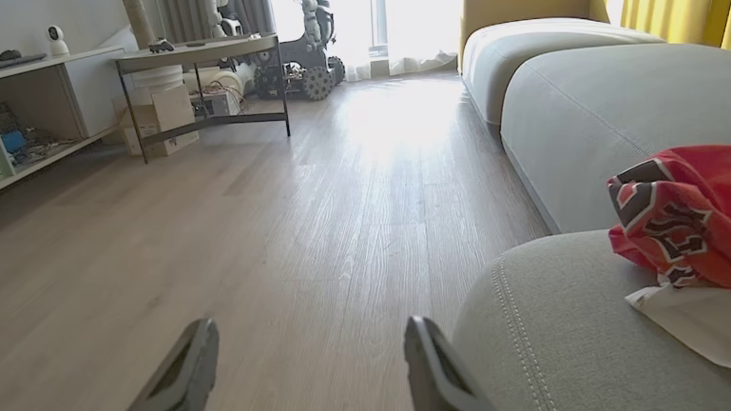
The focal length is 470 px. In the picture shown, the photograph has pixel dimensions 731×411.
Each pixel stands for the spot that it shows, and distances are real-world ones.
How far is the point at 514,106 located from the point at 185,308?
1.131 metres

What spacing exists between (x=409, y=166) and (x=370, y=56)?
7.920 feet

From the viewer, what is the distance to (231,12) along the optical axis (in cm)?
354.5

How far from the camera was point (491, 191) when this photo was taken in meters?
1.566

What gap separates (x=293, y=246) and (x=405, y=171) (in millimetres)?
646

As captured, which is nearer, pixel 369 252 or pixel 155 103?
pixel 369 252

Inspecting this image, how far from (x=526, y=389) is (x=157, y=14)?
13.371ft

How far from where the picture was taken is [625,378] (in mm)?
313

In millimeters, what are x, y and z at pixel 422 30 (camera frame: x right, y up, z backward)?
(425, 1347, -3935)

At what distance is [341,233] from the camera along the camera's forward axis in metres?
1.370

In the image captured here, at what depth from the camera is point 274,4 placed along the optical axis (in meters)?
3.846

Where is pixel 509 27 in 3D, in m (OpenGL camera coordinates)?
(0.666, 0.829, -2.420)

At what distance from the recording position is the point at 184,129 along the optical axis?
2.453 meters

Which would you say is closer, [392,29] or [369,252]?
[369,252]

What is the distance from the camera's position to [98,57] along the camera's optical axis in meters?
2.183

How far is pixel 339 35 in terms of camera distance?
3.995 m

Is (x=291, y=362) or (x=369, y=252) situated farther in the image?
(x=369, y=252)
